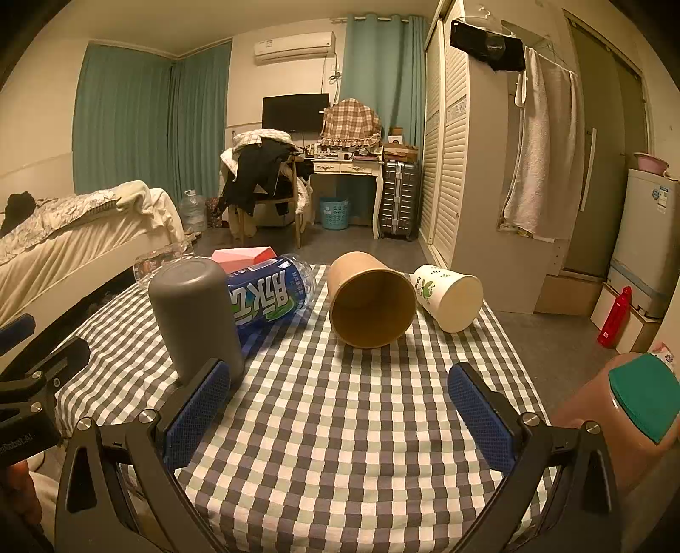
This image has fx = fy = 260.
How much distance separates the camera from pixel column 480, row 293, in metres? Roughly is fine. 0.28
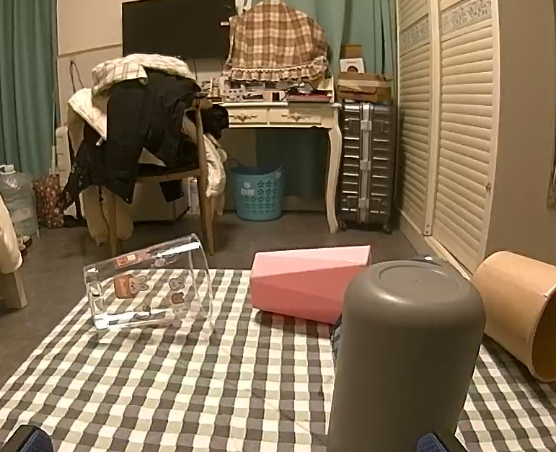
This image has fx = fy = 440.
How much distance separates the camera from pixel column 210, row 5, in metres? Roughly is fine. 2.55
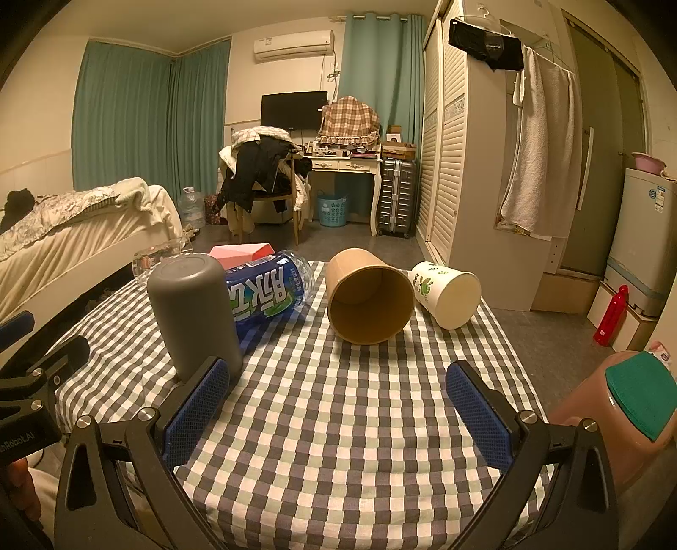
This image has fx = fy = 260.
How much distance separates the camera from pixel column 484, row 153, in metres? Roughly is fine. 0.95
